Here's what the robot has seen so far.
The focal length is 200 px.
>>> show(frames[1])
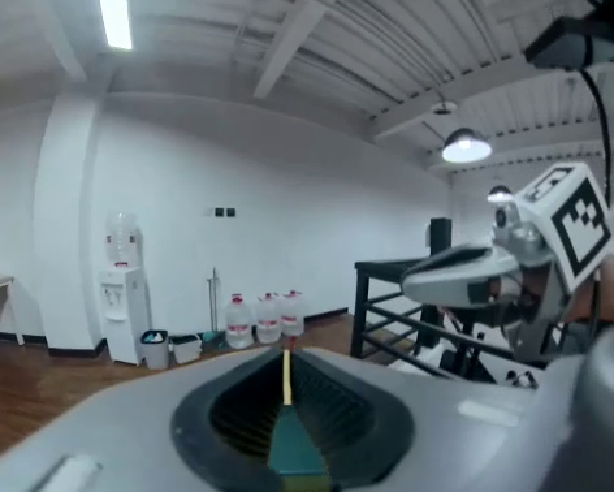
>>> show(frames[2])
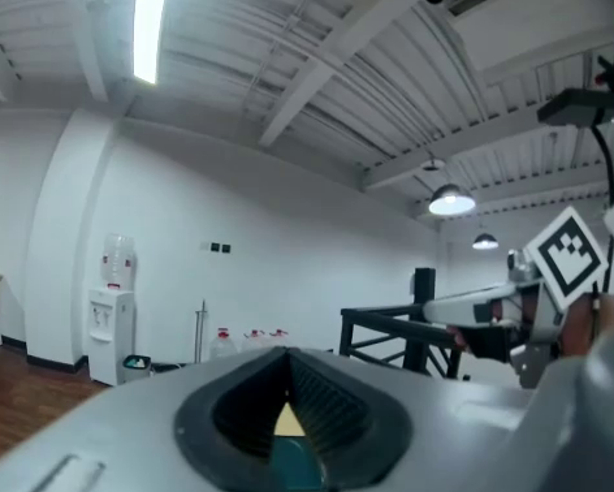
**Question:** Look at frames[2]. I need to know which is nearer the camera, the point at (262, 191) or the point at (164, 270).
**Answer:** point at (164, 270)

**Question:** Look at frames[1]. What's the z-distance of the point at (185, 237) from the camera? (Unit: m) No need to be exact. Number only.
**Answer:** 1.6

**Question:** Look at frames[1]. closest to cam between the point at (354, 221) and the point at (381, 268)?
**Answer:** point at (381, 268)

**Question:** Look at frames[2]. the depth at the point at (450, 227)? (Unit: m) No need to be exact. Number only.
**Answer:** 4.2

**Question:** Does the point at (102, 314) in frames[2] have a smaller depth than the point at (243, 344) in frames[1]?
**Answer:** Yes.

